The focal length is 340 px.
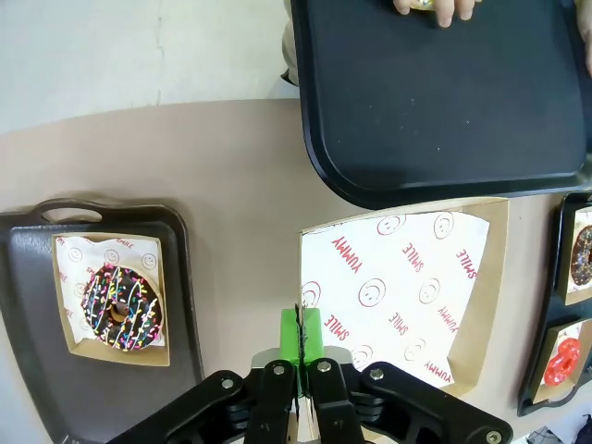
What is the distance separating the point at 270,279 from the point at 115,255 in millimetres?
173

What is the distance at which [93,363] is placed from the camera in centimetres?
35.1

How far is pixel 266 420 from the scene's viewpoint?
78 mm

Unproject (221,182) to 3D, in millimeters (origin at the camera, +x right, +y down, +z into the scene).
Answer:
(-76, -45, 338)

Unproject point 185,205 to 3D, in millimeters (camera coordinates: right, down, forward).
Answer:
(-115, -22, 338)

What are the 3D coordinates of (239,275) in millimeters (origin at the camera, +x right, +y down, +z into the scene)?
(-60, 52, 354)

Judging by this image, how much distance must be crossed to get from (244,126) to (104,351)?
0.978 ft

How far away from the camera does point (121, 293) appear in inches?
11.80

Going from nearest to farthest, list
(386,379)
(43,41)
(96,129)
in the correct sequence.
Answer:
(386,379) → (96,129) → (43,41)

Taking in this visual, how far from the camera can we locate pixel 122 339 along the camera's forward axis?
11.96 inches

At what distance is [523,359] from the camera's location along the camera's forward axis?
42.0cm

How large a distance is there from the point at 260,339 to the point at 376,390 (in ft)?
0.95

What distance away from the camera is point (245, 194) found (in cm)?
34.2

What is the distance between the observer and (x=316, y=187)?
0.35m

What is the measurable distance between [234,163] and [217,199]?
0.04 metres

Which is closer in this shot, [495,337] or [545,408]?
[495,337]

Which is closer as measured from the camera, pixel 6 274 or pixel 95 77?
pixel 6 274

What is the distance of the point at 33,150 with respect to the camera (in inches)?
12.15

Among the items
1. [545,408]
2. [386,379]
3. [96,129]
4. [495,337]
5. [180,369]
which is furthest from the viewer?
[545,408]

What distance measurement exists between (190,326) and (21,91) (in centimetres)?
97.7

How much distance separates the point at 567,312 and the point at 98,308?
66.7cm

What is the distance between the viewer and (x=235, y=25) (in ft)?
2.60
